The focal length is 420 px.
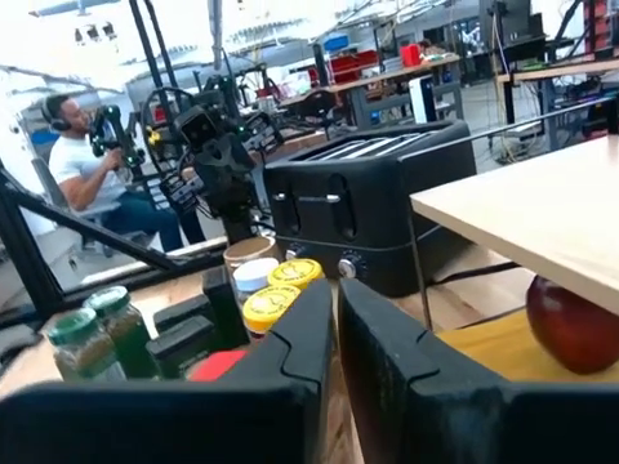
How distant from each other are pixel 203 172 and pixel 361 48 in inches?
166.65

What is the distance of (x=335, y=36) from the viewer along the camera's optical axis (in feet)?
14.04

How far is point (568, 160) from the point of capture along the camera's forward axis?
1.125ft

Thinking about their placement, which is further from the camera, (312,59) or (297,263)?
(312,59)

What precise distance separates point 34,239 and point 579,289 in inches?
30.48

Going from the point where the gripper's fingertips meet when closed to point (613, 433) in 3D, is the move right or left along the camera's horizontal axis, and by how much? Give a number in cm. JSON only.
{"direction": "right", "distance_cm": 1.9}

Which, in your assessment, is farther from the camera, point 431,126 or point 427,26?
point 427,26

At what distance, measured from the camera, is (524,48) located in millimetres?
3385

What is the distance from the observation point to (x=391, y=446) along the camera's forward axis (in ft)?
0.23

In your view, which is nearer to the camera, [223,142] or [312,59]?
[223,142]

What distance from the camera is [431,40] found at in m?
4.33

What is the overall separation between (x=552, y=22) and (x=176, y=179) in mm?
3795

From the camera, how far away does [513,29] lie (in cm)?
338.1

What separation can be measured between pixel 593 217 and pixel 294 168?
365 millimetres

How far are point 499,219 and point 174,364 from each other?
0.906ft

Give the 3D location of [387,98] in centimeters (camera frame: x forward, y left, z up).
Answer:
(427.9, -78.8, 135.3)

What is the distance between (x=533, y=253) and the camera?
21.6 centimetres

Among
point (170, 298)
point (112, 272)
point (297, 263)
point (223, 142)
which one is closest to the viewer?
point (297, 263)

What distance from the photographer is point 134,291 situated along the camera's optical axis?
29.04 inches

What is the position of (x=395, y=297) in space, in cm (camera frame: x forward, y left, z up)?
(49.7, -10.0, -7.6)

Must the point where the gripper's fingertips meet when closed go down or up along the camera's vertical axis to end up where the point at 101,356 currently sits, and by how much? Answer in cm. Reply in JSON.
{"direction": "down", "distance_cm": 10.0}

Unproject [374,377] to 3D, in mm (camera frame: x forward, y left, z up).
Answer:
(78, -12, -27)

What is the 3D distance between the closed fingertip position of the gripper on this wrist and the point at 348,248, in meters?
0.41

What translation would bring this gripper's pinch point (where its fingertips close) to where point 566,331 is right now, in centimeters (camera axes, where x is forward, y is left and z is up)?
(19.2, -17.5, -5.2)

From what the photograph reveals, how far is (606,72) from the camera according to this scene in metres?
2.92

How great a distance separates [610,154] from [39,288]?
0.81 meters

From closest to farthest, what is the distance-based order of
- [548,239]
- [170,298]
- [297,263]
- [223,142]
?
[548,239] < [297,263] < [223,142] < [170,298]
